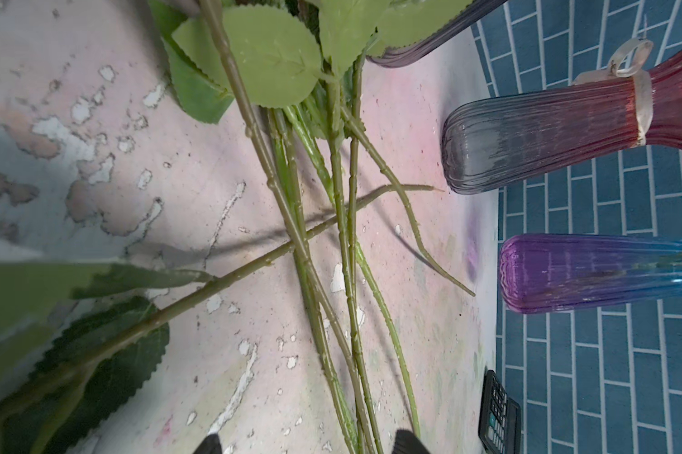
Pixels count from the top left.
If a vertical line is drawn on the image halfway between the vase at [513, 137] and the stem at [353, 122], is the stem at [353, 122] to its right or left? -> Left
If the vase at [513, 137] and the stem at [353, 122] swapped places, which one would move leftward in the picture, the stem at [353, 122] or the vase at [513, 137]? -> The vase
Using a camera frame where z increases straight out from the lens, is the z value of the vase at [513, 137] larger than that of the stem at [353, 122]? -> Yes
